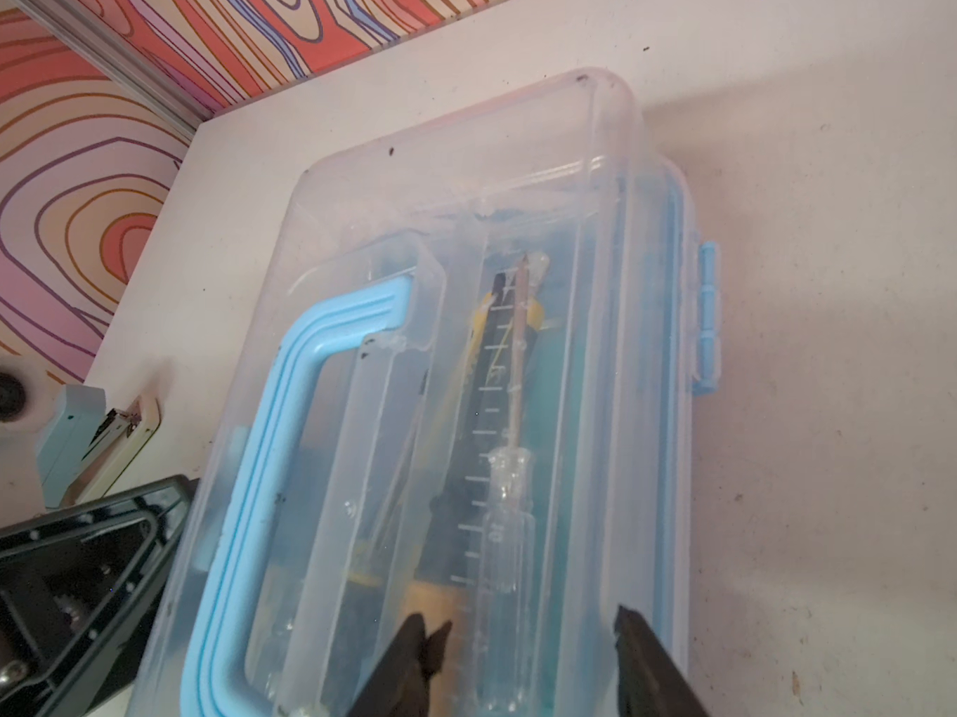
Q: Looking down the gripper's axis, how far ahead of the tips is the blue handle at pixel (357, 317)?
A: 86 millimeters
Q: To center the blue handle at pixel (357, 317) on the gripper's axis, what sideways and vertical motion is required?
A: left by 51 millimeters / up by 32 millimeters
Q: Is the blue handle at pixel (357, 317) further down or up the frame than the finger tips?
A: up
